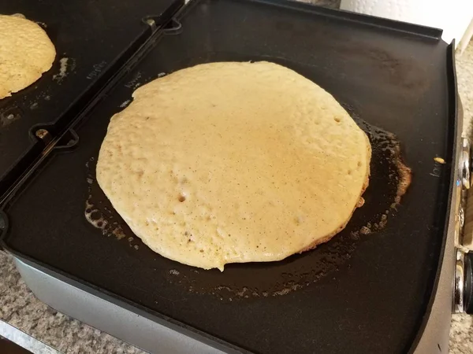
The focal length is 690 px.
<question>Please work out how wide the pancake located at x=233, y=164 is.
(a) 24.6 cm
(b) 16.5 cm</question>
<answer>b</answer>
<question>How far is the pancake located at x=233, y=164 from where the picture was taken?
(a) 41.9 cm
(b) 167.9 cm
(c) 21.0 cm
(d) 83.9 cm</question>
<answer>a</answer>
